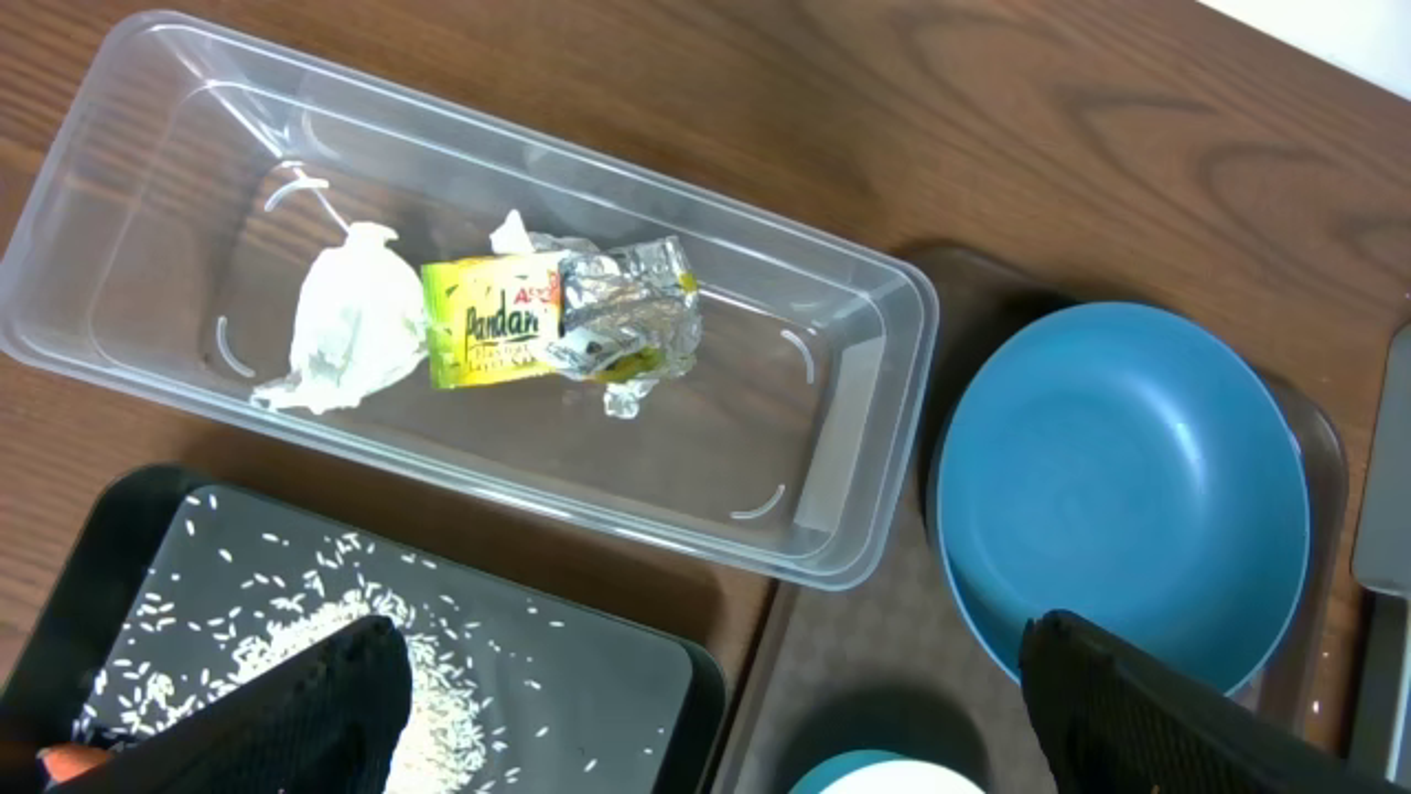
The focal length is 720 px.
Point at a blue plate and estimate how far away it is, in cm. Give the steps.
Position in the image: (1118, 495)
Opposite edges: (935, 480), (1309, 507)
Size in pixels = √((1309 - 935)² + (507 - 480)²) = 375 px
Actual size ≈ 18.7 cm
Distance = focal length · actual size / size in pixels = 720 · 18.7 / 375 = 35.9 cm
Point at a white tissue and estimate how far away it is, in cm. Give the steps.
Position in the image: (360, 318)
Opposite edges: (298, 305), (420, 361)
Size in pixels = √((420 - 298)² + (361 - 305)²) = 134 px
Actual size ≈ 5.7 cm
Distance = focal length · actual size / size in pixels = 720 · 5.7 / 134 = 30.6 cm
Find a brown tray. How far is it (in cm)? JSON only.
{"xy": [874, 676], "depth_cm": 36.5}
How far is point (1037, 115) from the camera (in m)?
0.420
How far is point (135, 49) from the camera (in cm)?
24.8
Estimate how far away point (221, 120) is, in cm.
29.1
